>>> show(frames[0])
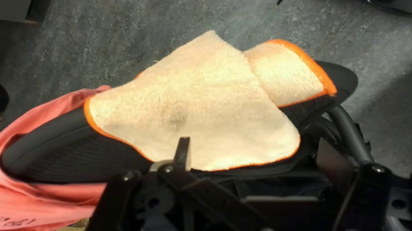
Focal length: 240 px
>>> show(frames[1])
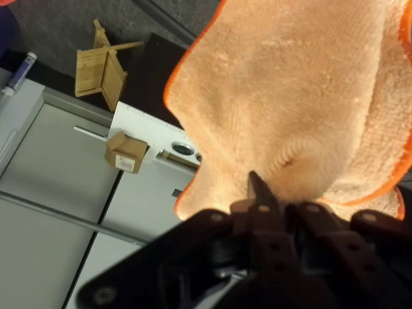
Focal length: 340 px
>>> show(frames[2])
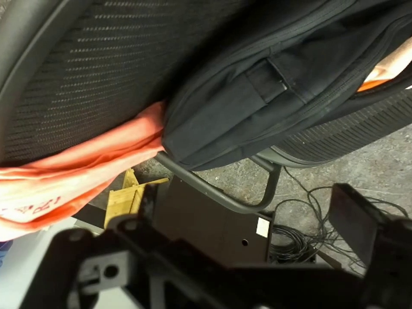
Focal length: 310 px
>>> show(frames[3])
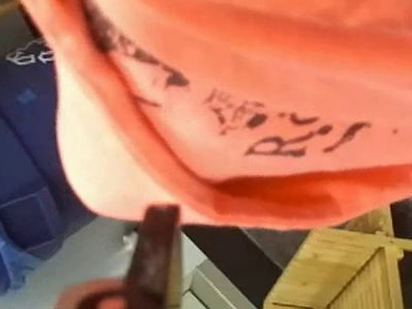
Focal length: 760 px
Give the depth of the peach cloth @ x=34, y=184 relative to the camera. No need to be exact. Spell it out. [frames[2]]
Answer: eleven inches
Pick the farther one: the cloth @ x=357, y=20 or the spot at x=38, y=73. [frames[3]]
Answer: the spot at x=38, y=73
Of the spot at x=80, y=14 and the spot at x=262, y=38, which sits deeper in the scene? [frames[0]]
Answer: the spot at x=80, y=14
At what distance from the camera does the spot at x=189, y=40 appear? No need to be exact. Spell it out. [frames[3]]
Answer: six inches
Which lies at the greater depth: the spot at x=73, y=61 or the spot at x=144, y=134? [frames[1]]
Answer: the spot at x=73, y=61
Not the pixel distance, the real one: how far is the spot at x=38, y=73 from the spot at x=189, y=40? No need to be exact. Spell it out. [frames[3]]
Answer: seventy inches
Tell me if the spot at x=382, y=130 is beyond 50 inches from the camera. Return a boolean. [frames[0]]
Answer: false
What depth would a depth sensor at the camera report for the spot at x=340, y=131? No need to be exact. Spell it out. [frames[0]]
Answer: fifteen inches
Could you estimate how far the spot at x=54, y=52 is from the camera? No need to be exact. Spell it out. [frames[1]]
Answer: eighty-seven inches
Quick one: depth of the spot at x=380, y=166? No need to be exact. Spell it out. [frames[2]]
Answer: fifty-six inches
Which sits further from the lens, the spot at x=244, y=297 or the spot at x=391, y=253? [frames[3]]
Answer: the spot at x=244, y=297
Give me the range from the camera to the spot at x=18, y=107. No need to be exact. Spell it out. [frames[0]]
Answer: sixty-five inches
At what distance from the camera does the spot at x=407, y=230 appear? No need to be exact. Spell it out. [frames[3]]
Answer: seventy-one inches
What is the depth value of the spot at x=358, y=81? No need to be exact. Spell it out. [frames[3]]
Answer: seven inches
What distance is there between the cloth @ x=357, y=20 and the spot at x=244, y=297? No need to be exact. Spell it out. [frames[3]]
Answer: eighty-eight inches
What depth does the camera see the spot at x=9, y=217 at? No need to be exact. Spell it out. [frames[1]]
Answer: eighty-seven inches
